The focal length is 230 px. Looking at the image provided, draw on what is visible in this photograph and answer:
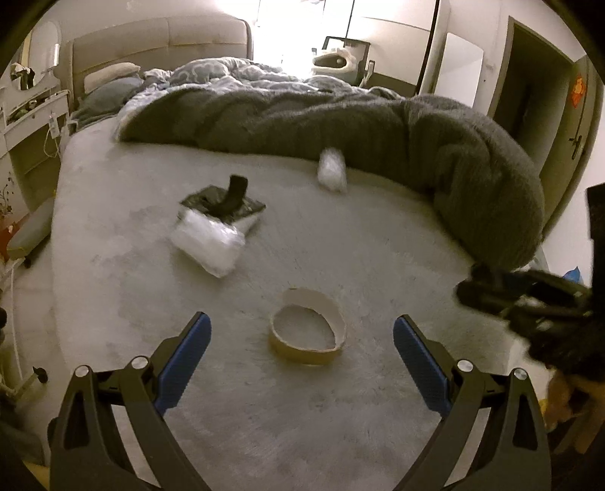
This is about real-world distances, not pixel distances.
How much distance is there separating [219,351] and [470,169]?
286 millimetres

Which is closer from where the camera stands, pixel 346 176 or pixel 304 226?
pixel 304 226

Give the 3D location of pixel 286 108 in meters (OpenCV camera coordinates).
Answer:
(-0.025, -0.252, 0.359)

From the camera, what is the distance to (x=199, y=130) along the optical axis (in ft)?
1.04

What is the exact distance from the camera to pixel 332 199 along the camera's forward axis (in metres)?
0.26

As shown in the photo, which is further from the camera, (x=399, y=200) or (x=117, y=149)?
(x=117, y=149)

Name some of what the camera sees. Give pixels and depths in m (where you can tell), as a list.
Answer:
- grey fluffy blanket (416, 140): 0.254 m
- small white wad (332, 172): 0.273 m
- dark flat packet (223, 202): 0.208 m
- brown cardboard tape ring (308, 332)
- white crumpled plastic bag (208, 246): 0.159 m

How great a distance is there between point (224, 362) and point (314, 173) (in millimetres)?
253

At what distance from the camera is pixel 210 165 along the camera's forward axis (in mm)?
295

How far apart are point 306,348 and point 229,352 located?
50 mm

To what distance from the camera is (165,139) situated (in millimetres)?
349

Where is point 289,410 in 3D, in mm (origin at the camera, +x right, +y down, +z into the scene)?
(-7, 92, 110)

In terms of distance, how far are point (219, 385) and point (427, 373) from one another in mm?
112

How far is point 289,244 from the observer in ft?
0.67

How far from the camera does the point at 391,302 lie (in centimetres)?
17.3

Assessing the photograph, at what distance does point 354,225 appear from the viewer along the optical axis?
0.773 feet

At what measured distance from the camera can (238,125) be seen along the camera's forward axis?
0.31m

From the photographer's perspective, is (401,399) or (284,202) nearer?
(401,399)
